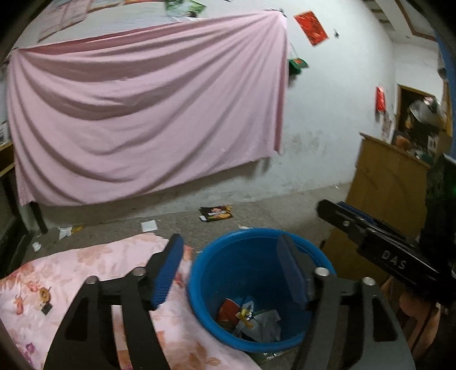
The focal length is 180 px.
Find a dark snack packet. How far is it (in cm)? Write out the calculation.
Pixel: (215, 213)
Opposite edges: (199, 215), (231, 212)
Size in the image = √((231 - 199)² + (215 - 212)²) = 32 px
Real size ≈ 22.0 cm
Depth = focal length × real size / size in the image = 180 × 22.0 / 32 = 123.8 cm
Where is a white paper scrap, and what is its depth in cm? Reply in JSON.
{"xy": [149, 225], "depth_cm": 101.0}
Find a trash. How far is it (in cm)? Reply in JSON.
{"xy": [248, 315], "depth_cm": 39.6}
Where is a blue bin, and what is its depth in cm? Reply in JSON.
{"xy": [256, 284], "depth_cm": 44.7}
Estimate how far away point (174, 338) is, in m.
0.135
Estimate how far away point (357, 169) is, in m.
0.582
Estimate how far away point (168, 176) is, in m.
0.934
